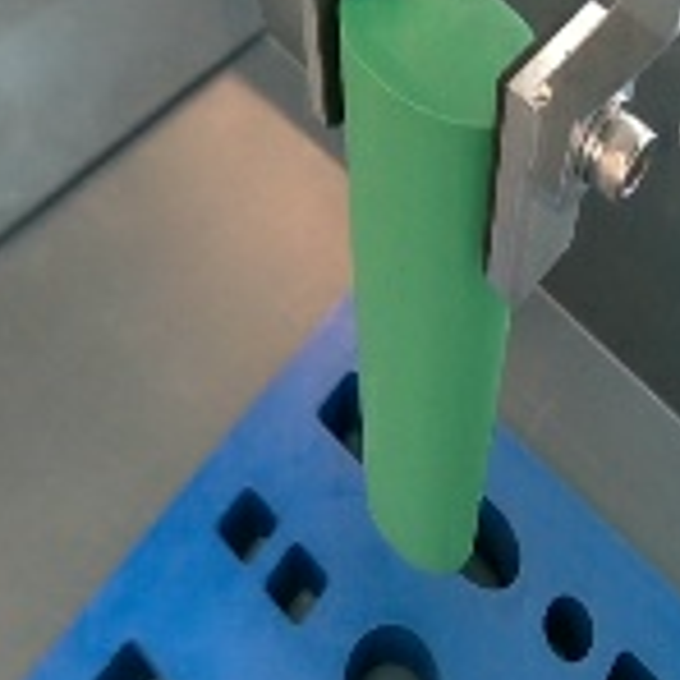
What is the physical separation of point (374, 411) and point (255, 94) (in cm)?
38.9

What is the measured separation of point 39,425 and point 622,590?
12.86 inches

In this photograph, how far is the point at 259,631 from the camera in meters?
0.326

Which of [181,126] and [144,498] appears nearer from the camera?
[144,498]

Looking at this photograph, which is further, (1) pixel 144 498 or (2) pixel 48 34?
(2) pixel 48 34

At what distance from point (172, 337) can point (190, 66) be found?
0.571ft

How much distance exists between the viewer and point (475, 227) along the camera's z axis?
13.4 centimetres

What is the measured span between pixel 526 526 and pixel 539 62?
0.260m

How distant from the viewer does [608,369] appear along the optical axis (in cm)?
42.9

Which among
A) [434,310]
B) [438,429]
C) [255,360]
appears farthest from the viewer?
[255,360]

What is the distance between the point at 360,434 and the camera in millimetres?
418

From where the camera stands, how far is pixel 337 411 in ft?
1.295

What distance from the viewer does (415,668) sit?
13.84 inches

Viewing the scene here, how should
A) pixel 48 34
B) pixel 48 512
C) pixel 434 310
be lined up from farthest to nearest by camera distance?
pixel 48 34 > pixel 48 512 > pixel 434 310

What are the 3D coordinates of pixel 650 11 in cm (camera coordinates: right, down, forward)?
(4.4, -3.5, 9.7)

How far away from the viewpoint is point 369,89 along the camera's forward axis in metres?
0.127

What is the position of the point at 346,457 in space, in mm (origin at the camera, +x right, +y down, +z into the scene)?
(4, 43, 359)

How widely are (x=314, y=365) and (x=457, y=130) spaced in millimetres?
266

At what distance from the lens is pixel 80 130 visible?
1.660 feet

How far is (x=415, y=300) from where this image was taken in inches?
5.88

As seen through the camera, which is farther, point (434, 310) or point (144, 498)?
point (144, 498)

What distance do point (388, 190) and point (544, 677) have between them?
0.235 meters

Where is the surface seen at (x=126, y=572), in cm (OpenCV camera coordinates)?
(-9.7, 8.0, 34.1)
